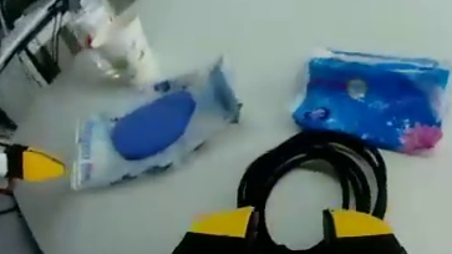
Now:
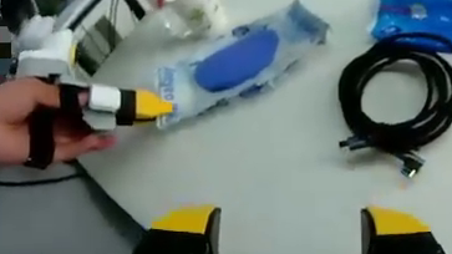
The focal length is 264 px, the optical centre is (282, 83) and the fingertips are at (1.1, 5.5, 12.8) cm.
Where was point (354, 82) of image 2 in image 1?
[259, 183]
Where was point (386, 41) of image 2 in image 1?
[305, 134]
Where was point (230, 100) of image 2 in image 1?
[137, 175]
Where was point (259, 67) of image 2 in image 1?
[170, 140]
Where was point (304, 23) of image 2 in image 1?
[220, 93]
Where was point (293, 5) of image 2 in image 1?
[216, 64]
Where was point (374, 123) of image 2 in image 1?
[273, 243]
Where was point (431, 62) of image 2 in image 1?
[354, 168]
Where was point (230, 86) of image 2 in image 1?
[141, 157]
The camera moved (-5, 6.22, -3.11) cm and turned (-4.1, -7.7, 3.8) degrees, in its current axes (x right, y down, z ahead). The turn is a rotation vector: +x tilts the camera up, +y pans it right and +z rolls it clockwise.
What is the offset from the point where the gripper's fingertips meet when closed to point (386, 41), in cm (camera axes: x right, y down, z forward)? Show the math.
In image 1: (305, 134)
Lens distortion: small
Corrected for the turn = (305, 134) rotated by (4.1, 7.7, -3.8) degrees = (344, 113)
Shift in y = 113 - 41 = 72 px
Pixels from centre = 113 - 83 = 30 px
Depth = (focal length × move down - pixels from centre × move ahead) / shift = (264 × 6.22 - 30 × (-3.11)) / 72 = (1642.08 - (-93.3)) / 72 = 1735.38 / 72 = 24.1 cm
Right of the camera ≈ 10.0 cm
Down from the camera ≈ -4.1 cm
From the fingertips = (right, down, depth) - fingertips = (10.0, -4.1, 24.1) - (1.1, 5.5, 12.8) = (8.9, -9.6, 11.3) cm
Between the fingers? no
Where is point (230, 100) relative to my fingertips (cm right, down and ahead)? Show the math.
In image 1: (137, 175)
Lens distortion: too large to triangulate
Depth by eye ≈ 27.6 cm
Right of the camera = (x - centre x) × depth / focal length = (230 - 282) × 27.6 / 264 = -5.4 cm
Down from the camera = (y - centre y) × depth / focal length = (100 - 83) × 27.6 / 264 = 1.8 cm
From the fingertips = (right, down, depth) - fingertips = (-5.4, 1.8, 27.6) - (1.1, 5.5, 12.8) = (-6.5, -3.7, 14.8) cm
Between the fingers? no
